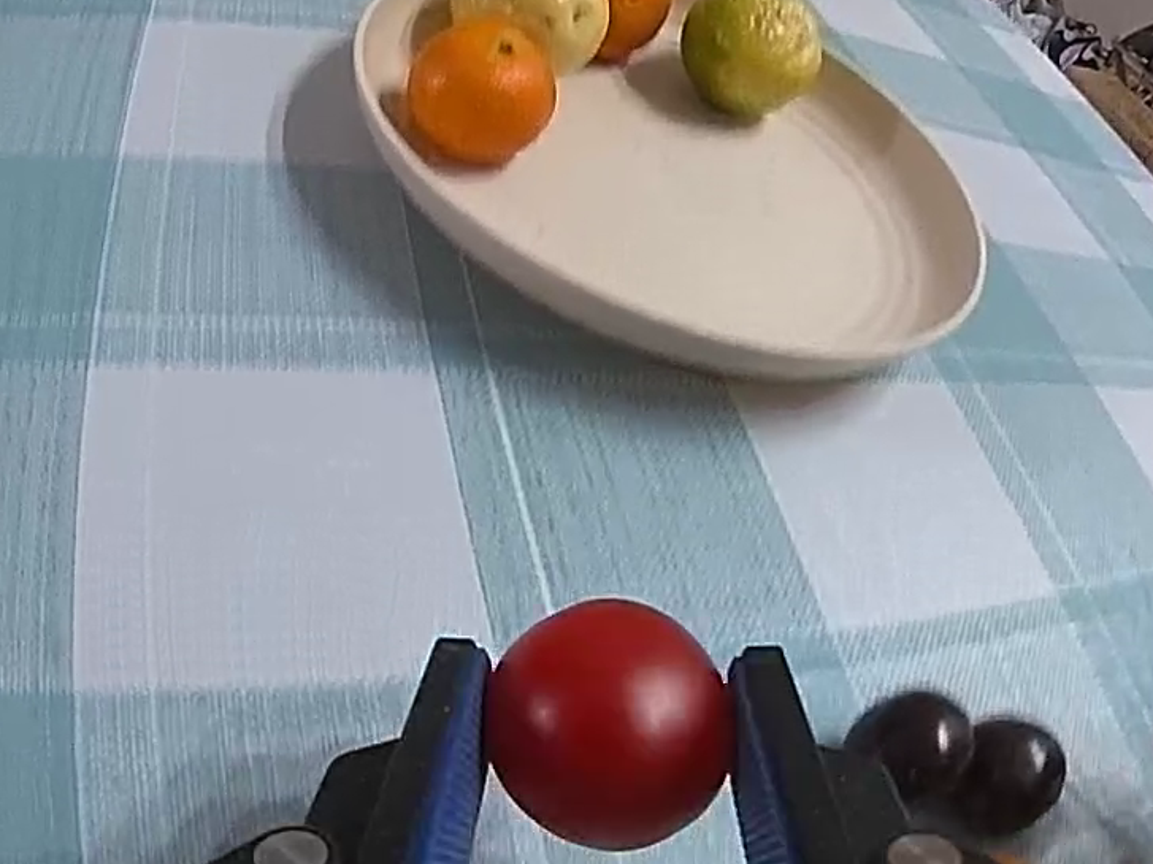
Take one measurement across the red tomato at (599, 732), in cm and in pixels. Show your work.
Physical size ≈ 2.8 cm
Endpoints: (509, 795), (708, 657)
Size in pixels = √((708 − 509)² + (795 − 657)²) = 242 px
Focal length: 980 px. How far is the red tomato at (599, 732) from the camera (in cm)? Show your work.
Depth = focal length × physical size ÷ size in pixels = 980 × 2.8 ÷ 242 = 11.3 cm
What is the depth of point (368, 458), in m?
0.221
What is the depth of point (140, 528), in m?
0.189
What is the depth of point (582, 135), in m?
0.330
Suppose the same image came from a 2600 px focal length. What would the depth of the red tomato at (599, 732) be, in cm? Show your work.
Depth = focal length × physical size ÷ size in pixels = 2600 × 2.8 ÷ 242 = 30.1 cm
